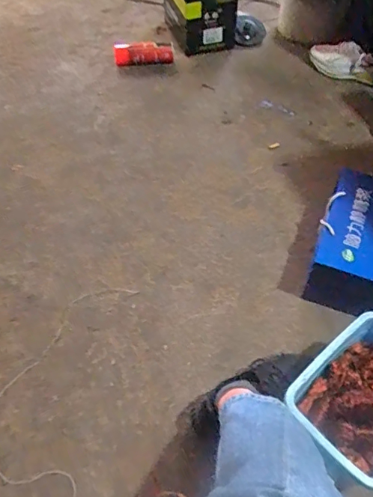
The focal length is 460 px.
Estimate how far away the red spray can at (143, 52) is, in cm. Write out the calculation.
Opposite edges: (113, 55), (173, 51)
Real size ≈ 21.6 cm
Size in pixels = √((173 - 113)² + (55 - 51)²) = 60 px
Depth = focal length · real size / size in pixels = 460 · 21.6 / 60 = 165.6 cm
